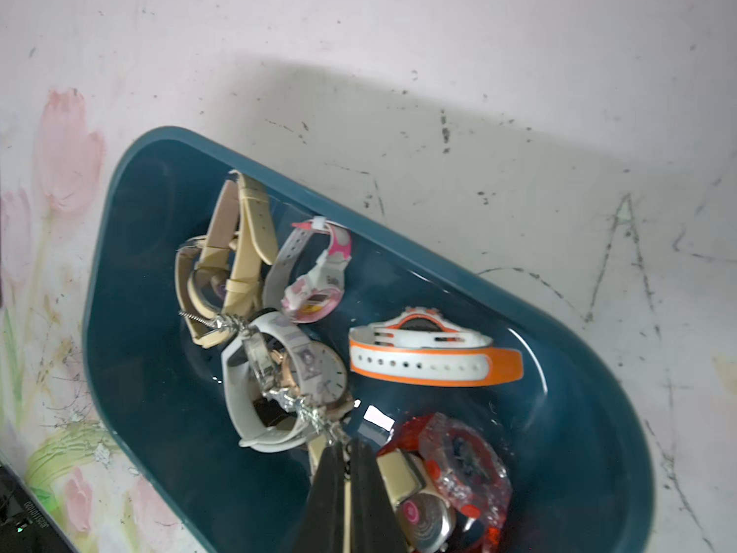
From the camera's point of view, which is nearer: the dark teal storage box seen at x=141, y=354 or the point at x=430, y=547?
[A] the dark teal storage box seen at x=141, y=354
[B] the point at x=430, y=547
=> [B]
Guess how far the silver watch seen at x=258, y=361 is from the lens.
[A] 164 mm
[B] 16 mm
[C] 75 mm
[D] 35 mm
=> [A]
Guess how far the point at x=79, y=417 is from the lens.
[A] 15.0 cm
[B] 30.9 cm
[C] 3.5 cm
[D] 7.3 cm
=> [B]
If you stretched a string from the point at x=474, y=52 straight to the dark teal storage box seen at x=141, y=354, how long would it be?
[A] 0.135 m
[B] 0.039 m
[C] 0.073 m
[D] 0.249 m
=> [D]
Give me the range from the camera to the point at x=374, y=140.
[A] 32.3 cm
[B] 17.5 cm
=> [B]
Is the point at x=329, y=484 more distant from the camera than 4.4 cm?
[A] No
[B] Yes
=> [B]
